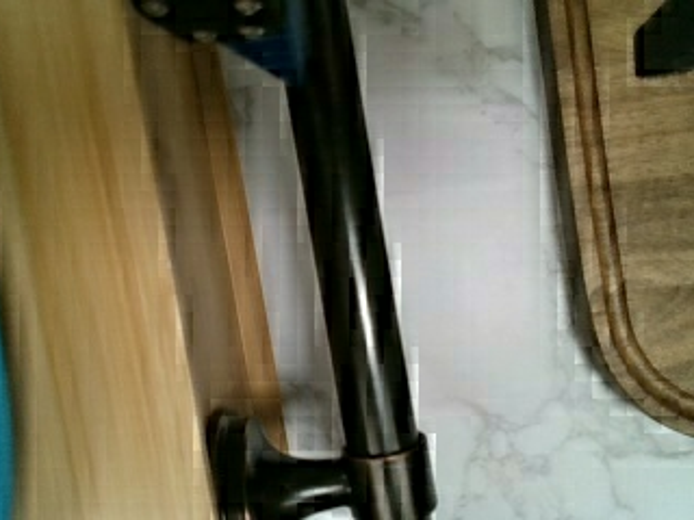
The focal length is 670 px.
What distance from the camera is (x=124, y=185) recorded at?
14.7 cm

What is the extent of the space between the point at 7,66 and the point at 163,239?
0.167 ft

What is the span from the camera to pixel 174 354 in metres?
0.15

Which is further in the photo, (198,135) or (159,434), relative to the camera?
(198,135)

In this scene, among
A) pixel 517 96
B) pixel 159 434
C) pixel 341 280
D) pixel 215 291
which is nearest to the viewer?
pixel 159 434

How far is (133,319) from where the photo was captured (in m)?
0.15

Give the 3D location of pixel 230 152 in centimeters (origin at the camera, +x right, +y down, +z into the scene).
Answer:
(-4.5, -4.2, 26.1)

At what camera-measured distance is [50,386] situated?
149 mm

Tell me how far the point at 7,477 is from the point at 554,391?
0.698ft

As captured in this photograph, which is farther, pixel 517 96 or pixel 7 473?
pixel 517 96

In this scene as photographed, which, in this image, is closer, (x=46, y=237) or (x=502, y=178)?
(x=46, y=237)

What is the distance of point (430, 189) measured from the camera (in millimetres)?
275

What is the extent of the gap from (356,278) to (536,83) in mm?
135

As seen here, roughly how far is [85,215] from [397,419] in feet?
0.33

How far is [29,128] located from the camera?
0.15 m

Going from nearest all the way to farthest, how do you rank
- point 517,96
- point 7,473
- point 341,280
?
point 7,473
point 341,280
point 517,96

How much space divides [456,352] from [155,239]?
16.4cm

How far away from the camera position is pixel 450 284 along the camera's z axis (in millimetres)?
277

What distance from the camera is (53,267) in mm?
147

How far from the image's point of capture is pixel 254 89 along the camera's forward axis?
0.27m

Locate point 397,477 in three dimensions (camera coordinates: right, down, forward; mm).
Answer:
(14, 61, 189)

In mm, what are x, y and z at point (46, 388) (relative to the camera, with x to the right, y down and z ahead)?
(-67, 29, 149)

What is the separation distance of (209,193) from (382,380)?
3.45 inches
